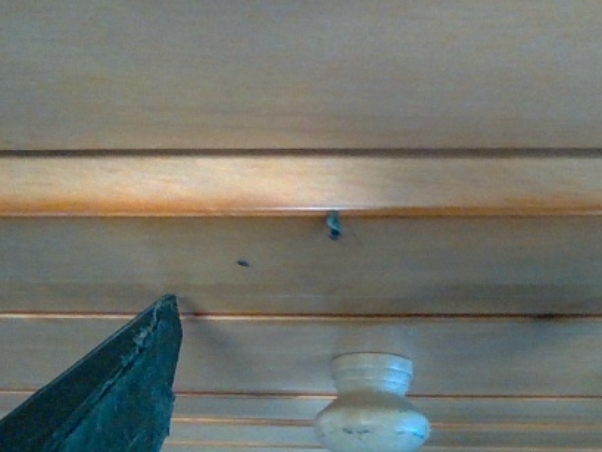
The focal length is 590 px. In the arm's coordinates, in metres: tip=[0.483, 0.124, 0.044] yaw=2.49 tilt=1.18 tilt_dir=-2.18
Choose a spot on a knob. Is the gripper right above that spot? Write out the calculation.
Knob: pixel (373, 420)
Going straight down, the gripper lands at: (407, 309)
Error right in the image ≈ -0.007 m
Error up in the image ≈ -0.013 m
Image right, in the arm's axes = (cos(yaw), sin(yaw)) = (cos(2.49), sin(2.49)) = (-0.795, 0.606)
Image up, in the arm's axes = (-sin(yaw), cos(yaw)) = (-0.606, -0.795)
Move = error right * image right + error up * image up = -0.007 * (-0.795, 0.606) + (-0.013) * (-0.606, -0.795) = (0.013, 0.006) m
Goal = tip + move = (0.483, 0.124) + (0.013, 0.006) = (0.496, 0.130) m
Length of the move = sqrt(0.013^2 + 0.006^2) = 0.014 m
Lined up (within 0.02 m)? 0.014 < 0.02, so yes
